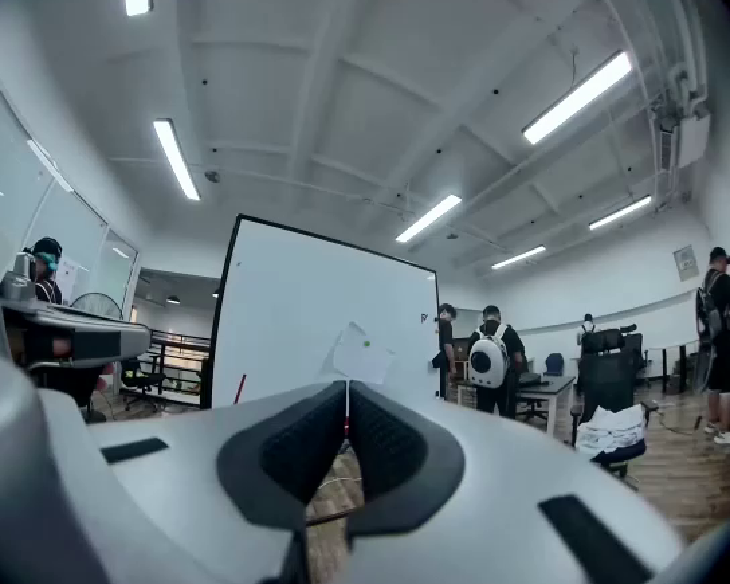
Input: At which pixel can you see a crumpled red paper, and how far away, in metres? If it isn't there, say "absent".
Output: absent
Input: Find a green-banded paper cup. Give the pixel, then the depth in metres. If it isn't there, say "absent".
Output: absent
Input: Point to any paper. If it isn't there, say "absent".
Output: x=360, y=355
